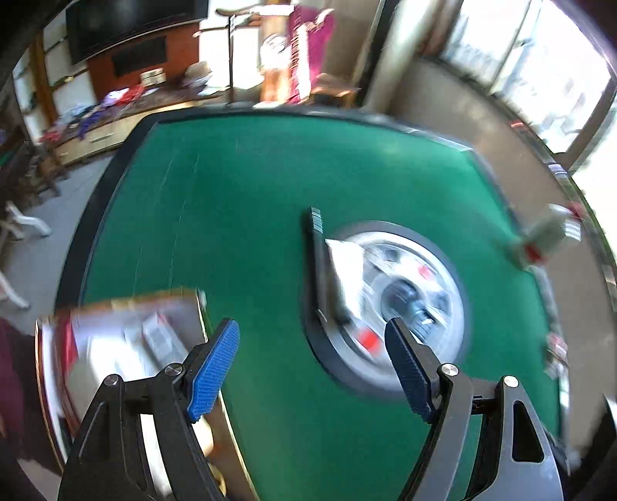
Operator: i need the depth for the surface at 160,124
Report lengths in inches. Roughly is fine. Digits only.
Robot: 14
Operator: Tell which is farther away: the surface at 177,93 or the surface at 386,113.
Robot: surface at 386,113
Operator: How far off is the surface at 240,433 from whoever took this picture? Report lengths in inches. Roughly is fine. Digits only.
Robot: 7
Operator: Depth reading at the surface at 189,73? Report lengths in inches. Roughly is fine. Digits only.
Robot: 45
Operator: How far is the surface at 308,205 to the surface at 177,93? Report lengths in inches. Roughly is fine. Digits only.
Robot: 68
